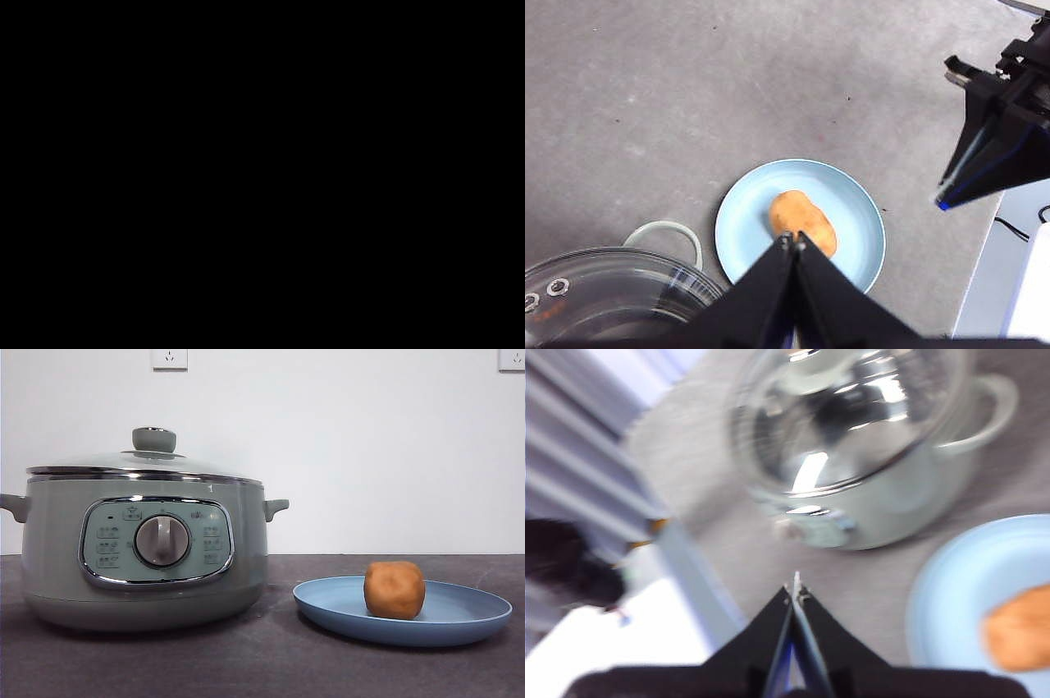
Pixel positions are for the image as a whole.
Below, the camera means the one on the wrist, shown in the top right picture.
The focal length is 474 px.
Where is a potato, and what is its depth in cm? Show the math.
Pixel: (803, 221)
Endpoints: (770, 206), (835, 232)
Apparent span = √((835 - 770)² + (232 - 206)²) = 70 px
Actual span ≈ 7.9 cm
Depth = focal length × actual span / apparent span = 474 × 7.9 / 70 = 53.5 cm
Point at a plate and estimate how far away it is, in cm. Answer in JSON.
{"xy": [854, 225], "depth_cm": 58.3}
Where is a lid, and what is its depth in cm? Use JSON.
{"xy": [577, 319], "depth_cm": 39.9}
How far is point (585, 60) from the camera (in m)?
0.69
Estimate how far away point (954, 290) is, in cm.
56.2
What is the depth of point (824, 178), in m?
0.61
